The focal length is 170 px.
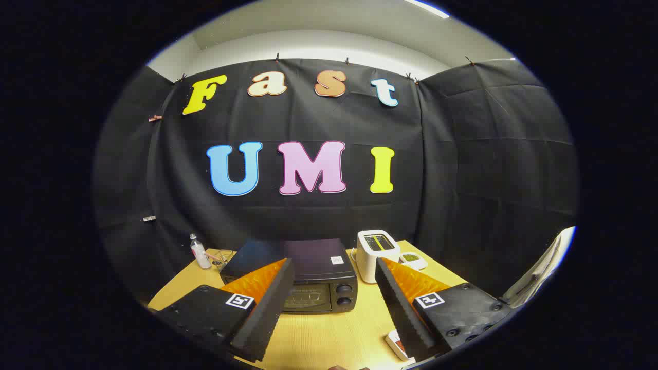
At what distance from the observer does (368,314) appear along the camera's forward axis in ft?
1.11

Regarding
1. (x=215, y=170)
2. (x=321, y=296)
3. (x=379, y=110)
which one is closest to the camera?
(x=321, y=296)

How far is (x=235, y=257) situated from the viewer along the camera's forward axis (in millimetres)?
372

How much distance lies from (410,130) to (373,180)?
0.53 metres

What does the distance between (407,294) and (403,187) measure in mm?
1045

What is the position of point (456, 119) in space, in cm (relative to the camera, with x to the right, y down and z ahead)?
(83.2, -56.6, 81.7)

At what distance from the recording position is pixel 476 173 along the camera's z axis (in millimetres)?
742

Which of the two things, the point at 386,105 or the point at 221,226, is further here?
the point at 386,105

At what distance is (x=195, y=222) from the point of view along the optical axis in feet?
2.35

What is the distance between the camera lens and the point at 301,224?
882 millimetres

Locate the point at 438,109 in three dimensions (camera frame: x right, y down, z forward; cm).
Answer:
(77.2, -70.0, 92.8)

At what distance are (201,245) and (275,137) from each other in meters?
0.71

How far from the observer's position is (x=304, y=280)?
0.30 meters

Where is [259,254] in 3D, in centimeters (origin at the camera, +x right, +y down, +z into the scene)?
(-20.7, 20.1, 40.8)

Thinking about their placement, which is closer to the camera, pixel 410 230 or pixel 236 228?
pixel 236 228

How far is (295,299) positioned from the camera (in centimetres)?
31.3

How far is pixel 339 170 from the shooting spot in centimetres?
91.8

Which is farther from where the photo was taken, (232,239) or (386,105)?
(386,105)

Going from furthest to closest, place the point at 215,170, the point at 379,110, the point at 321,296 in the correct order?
the point at 379,110 > the point at 215,170 > the point at 321,296

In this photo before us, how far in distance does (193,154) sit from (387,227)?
4.272 feet

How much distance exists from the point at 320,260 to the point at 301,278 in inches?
3.46

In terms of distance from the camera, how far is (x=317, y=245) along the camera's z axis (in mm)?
478

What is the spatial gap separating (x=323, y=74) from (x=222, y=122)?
719 mm
